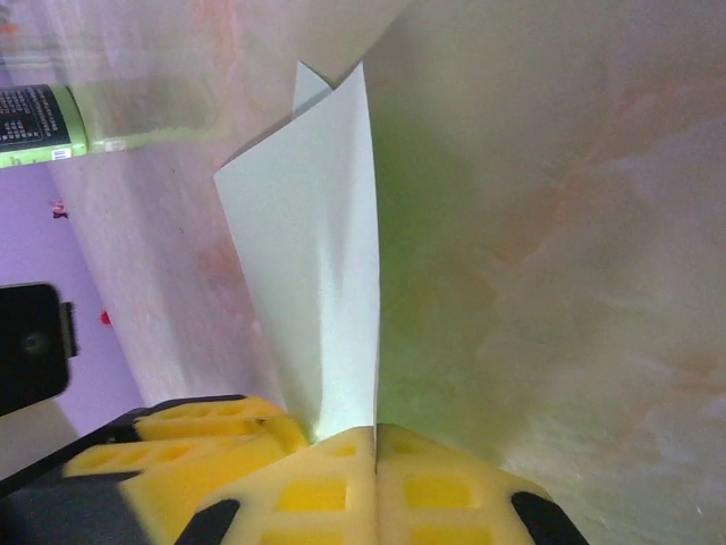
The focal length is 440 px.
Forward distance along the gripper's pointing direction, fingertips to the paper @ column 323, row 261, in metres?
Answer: Looks like 0.038 m.
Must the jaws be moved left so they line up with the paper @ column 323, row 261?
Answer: yes
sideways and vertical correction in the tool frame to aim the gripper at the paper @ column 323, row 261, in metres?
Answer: It's 0.013 m left and 0.026 m up in the gripper's frame.
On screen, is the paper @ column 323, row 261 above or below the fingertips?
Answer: The paper @ column 323, row 261 appears above the fingertips in the shot.
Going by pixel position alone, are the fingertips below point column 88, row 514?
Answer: No.
